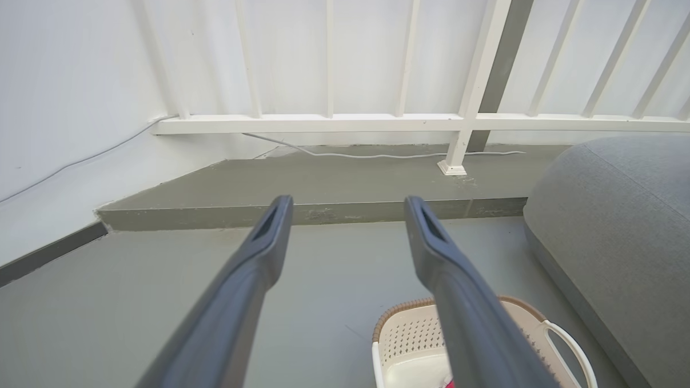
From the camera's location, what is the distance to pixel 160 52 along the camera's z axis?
2.036 ft

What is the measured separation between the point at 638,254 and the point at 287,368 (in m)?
0.611

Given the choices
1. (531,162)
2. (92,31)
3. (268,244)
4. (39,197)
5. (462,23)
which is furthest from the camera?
(531,162)

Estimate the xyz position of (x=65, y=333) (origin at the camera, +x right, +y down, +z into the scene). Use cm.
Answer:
(-56.2, 28.2, 52.1)

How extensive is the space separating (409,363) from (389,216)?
1.249 ft

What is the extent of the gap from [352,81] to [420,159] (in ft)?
1.163

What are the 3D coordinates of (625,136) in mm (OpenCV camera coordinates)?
(570, -116, 549)

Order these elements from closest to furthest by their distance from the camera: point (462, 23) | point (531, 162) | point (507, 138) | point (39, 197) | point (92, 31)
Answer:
point (92, 31) → point (39, 197) → point (462, 23) → point (531, 162) → point (507, 138)

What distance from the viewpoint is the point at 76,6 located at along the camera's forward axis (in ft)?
1.611

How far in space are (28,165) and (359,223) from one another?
2.544ft

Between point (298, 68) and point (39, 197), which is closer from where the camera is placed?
point (39, 197)

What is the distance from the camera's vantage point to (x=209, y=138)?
33.34 inches

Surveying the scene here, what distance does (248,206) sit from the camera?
737 mm

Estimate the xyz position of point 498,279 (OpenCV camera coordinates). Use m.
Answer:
(0.369, 0.205, 0.675)

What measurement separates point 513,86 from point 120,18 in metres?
1.166

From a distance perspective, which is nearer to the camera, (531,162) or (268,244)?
(268,244)

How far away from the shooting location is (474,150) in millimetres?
1067

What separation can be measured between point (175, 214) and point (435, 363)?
0.703m

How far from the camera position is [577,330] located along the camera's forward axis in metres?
0.576

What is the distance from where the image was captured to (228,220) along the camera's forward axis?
755 mm

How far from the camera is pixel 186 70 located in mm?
706

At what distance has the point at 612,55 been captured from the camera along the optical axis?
2.470ft

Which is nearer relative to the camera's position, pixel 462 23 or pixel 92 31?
pixel 92 31
